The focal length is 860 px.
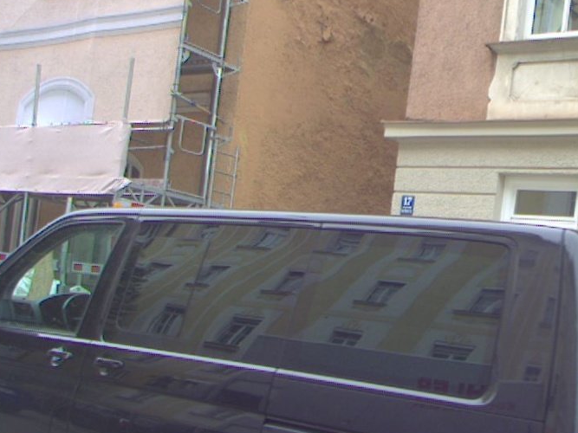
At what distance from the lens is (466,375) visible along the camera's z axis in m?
2.77

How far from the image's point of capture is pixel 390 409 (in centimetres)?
287

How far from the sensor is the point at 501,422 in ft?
8.64

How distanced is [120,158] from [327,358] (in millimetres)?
9237

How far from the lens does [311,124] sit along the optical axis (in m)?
14.9

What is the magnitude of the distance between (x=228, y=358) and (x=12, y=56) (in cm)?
1324

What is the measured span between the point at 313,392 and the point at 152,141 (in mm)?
12247

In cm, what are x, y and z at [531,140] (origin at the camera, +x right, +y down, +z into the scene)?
(291, -89, 1013)

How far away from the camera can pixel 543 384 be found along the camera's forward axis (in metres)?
2.61

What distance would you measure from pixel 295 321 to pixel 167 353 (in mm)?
680

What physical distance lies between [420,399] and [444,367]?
0.24 meters

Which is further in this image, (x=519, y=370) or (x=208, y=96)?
(x=208, y=96)

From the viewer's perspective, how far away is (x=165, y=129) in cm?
1493

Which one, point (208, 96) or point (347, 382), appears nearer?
point (347, 382)

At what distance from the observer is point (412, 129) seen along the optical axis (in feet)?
36.8

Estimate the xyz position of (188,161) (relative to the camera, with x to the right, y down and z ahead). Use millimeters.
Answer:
(-1541, -810, 14395)

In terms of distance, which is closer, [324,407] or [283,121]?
[324,407]

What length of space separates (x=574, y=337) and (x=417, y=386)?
0.55 metres

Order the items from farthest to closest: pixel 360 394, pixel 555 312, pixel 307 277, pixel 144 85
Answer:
pixel 144 85 → pixel 307 277 → pixel 360 394 → pixel 555 312

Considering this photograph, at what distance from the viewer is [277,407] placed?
3.26 metres

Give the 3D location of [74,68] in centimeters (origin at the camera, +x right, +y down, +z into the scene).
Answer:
(-323, -213, 1437)

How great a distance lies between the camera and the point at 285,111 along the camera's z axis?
14.4 m

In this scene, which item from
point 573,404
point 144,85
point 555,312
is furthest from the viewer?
point 144,85
